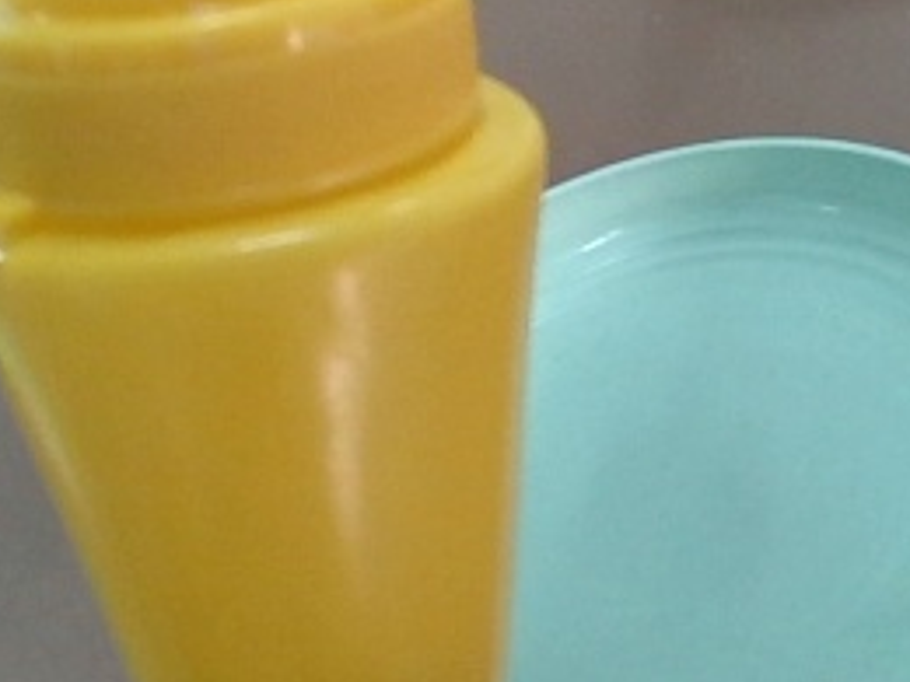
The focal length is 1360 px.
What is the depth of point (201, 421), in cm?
8.2
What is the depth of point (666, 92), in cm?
43.9
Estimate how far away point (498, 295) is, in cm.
9.0
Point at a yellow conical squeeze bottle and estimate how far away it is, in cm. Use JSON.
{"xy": [253, 316], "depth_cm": 7.9}
